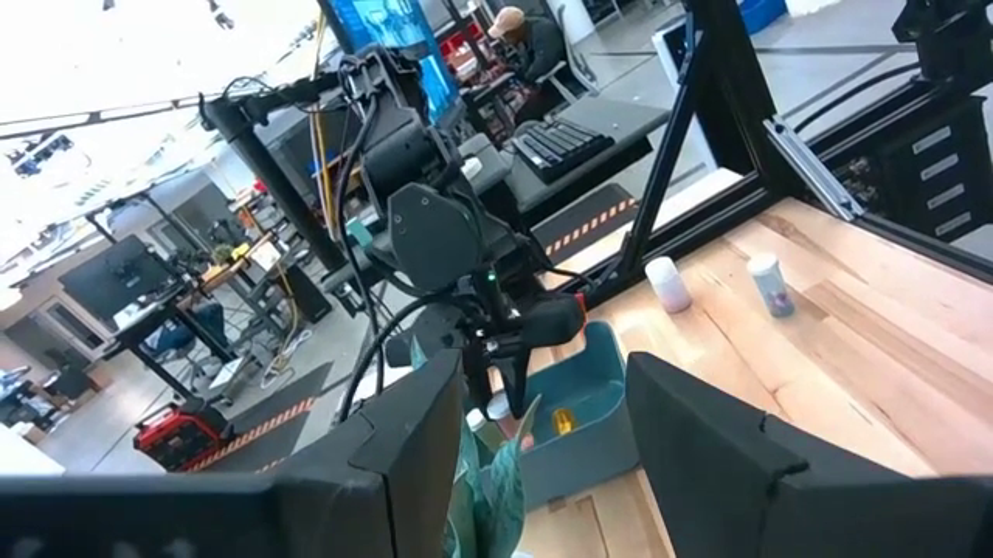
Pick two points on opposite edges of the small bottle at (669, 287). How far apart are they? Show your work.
Physical span ≈ 6.5 cm
Edges: (655, 259), (680, 310)
Apparent span = sqrt((680 - 655)^2 + (310 - 259)^2) = 57 px
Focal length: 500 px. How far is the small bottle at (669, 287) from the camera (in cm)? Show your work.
Depth = focal length * physical span / apparent span = 500 * 6.5 / 57 = 57.0 cm
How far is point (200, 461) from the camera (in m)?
3.148
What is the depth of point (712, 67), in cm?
57.1
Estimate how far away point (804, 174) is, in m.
0.569
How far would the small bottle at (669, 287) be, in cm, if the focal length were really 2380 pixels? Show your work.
Depth = focal length * physical span / apparent span = 2380 * 6.5 / 57 = 271.4 cm
